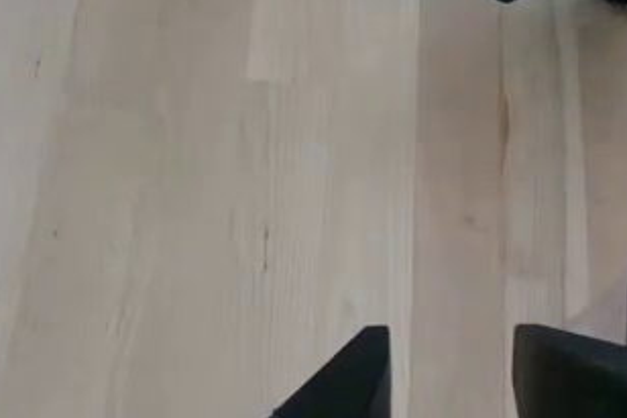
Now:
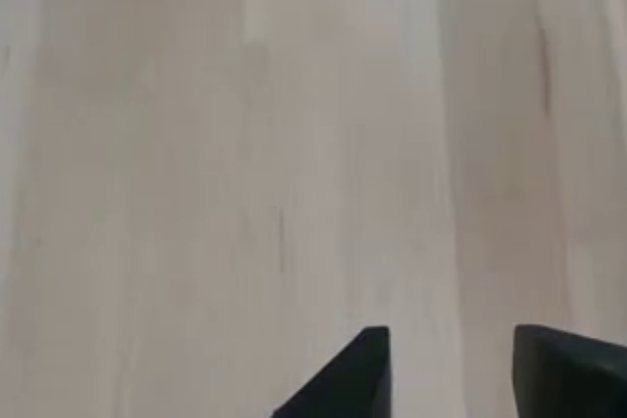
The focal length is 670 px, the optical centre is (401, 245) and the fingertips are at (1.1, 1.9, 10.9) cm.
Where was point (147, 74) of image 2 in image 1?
[161, 98]
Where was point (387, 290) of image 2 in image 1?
[352, 303]
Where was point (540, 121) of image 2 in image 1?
[496, 174]
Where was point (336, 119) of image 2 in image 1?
[322, 152]
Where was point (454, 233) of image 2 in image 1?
[413, 258]
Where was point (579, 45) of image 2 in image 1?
[535, 114]
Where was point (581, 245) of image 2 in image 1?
[518, 280]
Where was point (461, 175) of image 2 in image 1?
[425, 211]
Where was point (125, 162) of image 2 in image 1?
[135, 172]
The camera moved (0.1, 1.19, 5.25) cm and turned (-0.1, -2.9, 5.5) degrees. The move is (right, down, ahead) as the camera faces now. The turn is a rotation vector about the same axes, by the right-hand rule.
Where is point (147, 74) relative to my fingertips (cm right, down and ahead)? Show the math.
Match in image 1: (161, 98)
Lens distortion: small
Without the rotation = (161, 98) rotated by (0.1, 2.9, -5.5) degrees = (186, 121)
Parallax in y = 121 − 74 = 47 px
Pixels from centre = 121 − 245 = -124 px
Depth = (focal length × move down − pixels from centre × move ahead) / parallax = (670 × 1.19 − (-124) × 5.25) / 47 = (797.3 − (-651)) / 47 = 1448.3 / 47 = 30.8 cm
Right of the camera = (x − centre x) × depth / focal length = (147 − 401) × 30.8 / 670 = -11.7 cm
Down from the camera = (y − centre y) × depth / focal length = (74 − 245) × 30.8 / 670 = -7.9 cm
From the fingertips = (right, down, depth) − fingertips = (-11.7, -7.9, 30.8) − (1.1, 1.9, 10.9) = (-12.8, -9.8, 19.9) cm
Between the fingers? no
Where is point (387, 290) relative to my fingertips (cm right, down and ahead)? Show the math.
Match in image 1: (352, 303)
Lens distortion: small, but the parallax is too slight for a reliable depth
Depth by eye ≈ 28.3 cm
Right of the camera = (x − centre x) × depth / focal length = (387 − 401) × 28.3 / 670 = -0.6 cm
Down from the camera = (y − centre y) × depth / focal length = (290 − 245) × 28.3 / 670 = 1.9 cm
From the fingertips = (right, down, depth) − fingertips = (-0.6, 1.9, 28.3) − (1.1, 1.9, 10.9) = (-1.7, 0.0, 17.4) cm
Between the fingers? no
